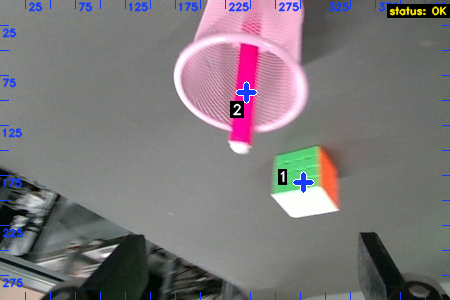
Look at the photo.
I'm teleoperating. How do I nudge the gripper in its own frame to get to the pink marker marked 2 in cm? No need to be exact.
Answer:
1 cm left; 7 cm up; 10 cm forward
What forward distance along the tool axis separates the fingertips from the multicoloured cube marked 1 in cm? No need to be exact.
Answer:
Approx. 25 cm
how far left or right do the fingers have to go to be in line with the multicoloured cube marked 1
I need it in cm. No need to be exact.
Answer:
4 cm right
